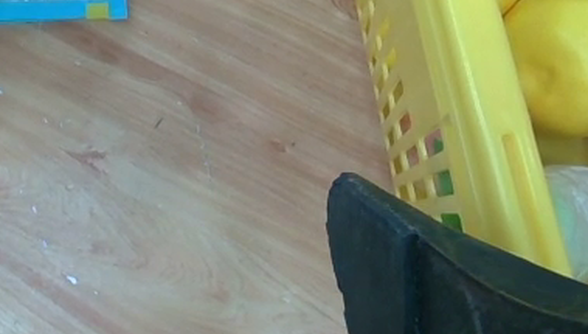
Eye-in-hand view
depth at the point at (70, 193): 380 millimeters.
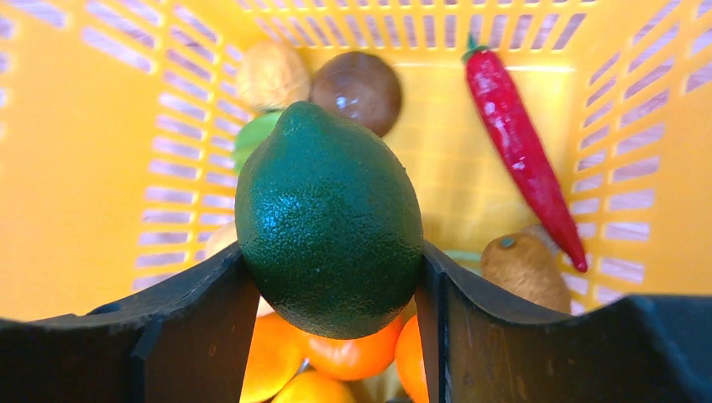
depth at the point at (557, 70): 257 millimeters.
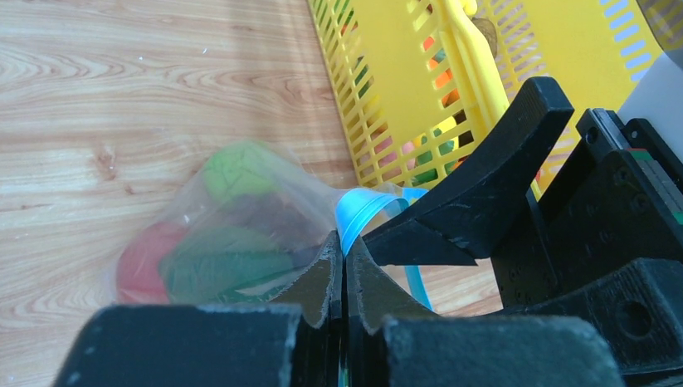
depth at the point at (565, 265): 125 millimeters.
